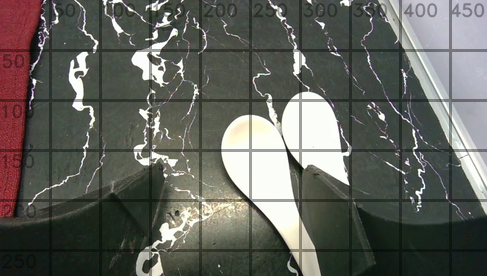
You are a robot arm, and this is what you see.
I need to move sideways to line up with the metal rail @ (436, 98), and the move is 18 centimetres to the right.
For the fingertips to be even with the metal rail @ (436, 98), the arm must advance 9 centimetres.
